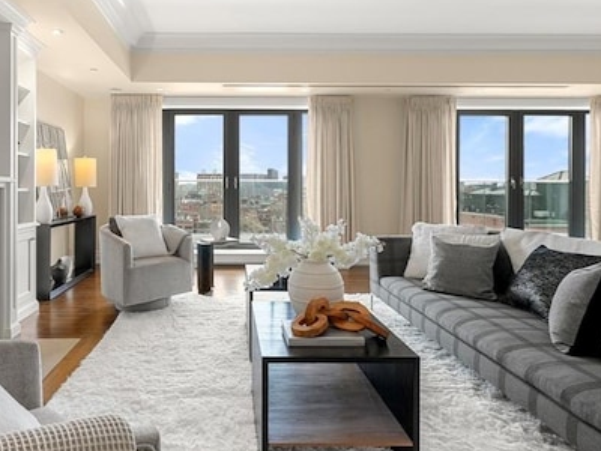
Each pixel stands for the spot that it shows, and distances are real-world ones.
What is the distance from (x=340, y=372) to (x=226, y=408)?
60 cm

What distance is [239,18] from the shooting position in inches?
185

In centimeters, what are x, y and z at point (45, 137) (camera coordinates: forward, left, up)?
(479, 260, 89)

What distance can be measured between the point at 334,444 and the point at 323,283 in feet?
2.55

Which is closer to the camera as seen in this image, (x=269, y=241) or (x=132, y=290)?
(x=269, y=241)

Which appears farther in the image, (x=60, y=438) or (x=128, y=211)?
(x=128, y=211)

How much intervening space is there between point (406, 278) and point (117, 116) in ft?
13.3

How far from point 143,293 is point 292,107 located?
3.43m

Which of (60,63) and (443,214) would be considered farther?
(443,214)

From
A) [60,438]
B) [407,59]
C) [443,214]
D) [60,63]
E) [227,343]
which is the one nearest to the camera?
[60,438]

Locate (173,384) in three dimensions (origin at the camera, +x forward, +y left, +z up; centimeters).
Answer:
(269, 69, -85)

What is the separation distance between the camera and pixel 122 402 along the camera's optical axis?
2.45 m

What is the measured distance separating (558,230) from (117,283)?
596cm

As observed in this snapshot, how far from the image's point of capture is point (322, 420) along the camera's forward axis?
211 cm

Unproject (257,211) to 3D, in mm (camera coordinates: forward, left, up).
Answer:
(6663, 588, 196)

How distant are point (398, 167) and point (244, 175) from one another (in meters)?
2.02

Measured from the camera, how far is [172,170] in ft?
21.1

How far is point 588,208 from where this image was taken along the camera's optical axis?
7144 mm

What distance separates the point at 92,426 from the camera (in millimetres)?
928

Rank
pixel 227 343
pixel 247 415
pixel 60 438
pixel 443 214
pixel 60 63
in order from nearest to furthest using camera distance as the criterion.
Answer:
pixel 60 438 < pixel 247 415 < pixel 227 343 < pixel 60 63 < pixel 443 214

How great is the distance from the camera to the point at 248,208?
664cm

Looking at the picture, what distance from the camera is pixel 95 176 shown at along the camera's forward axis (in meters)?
5.52

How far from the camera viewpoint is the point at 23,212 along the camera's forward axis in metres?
4.19
